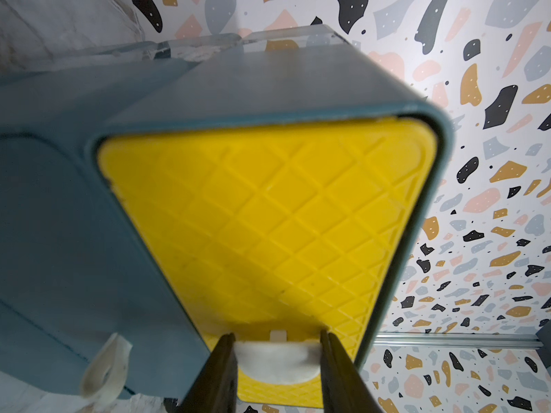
Q1. i need the depth for the point at (506, 314)
In inches, please.
A1. 25.8 inches

Q2. camera to the point at (478, 83) distance pls
In inches, please.
A2. 13.1 inches

Q3. I'm trying to tell which is farther from the camera, the point at (430, 86) or the point at (464, 286).
A3. the point at (464, 286)

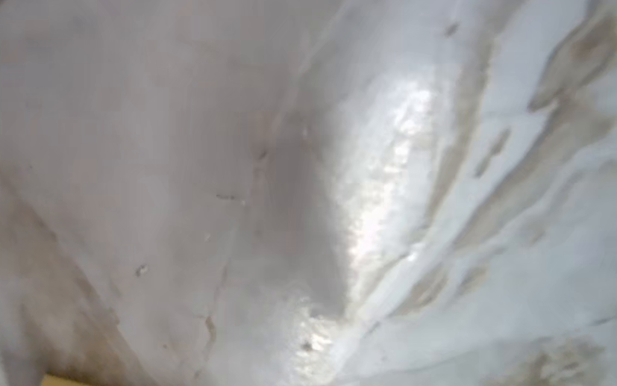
Q4. i need the depth for the point at (166, 167)
In inches, please.
A4. 3.7 inches

Q5. camera to the point at (306, 217) distance pls
In inches, please.
A5. 4.1 inches

Q6. I'm trying to tell which is farther from the camera, the point at (523, 366) or the point at (20, 85).
A6. the point at (523, 366)

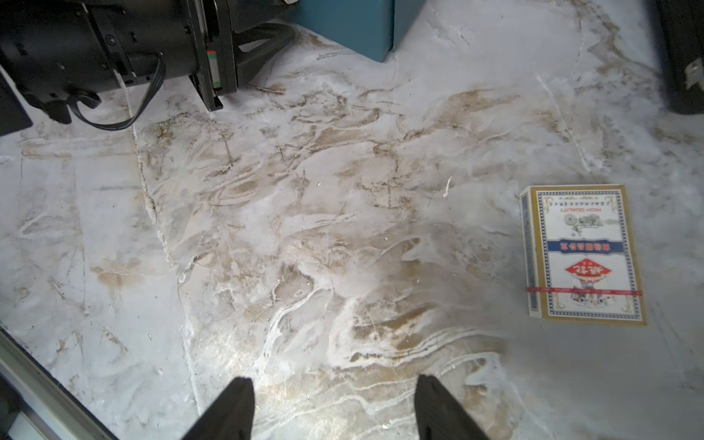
Q7. i need the depth for the point at (486, 410)
In inches, please.
A7. 7.9 inches

Q8. camera to the point at (608, 57) distance pls
In inches, please.
A8. 9.8 inches

Q9. I'm trying to tell which is farther from the camera, the point at (174, 65) or the point at (518, 27).
A9. the point at (518, 27)

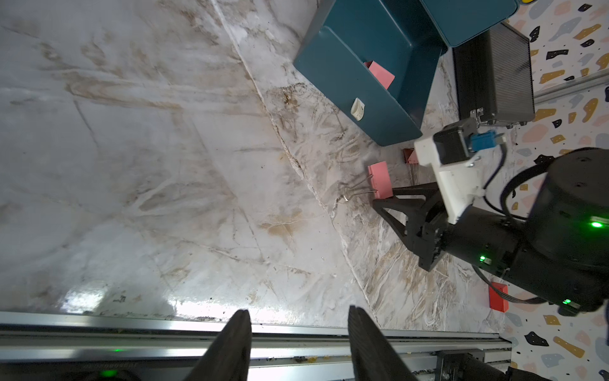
Q10. i need the depth for the point at (394, 80)
In inches, please.
A10. 14.0 inches

Q11. camera to the point at (524, 283) distance pls
In inches, please.
A11. 7.6 inches

Q12. I'm trying to tell which is farther from the camera, the point at (375, 256) or the point at (180, 169).
A12. the point at (375, 256)

